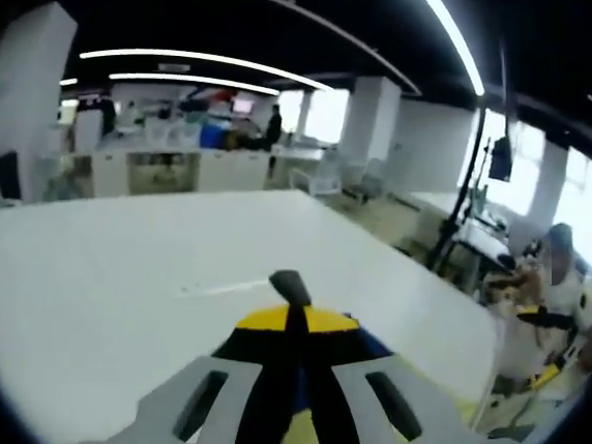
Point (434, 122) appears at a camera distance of 3.6 m.
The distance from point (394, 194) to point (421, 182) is 0.7 m.
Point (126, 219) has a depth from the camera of 0.6 m.
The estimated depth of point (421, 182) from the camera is 4.1 m.
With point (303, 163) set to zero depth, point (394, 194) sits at 1.6 m.
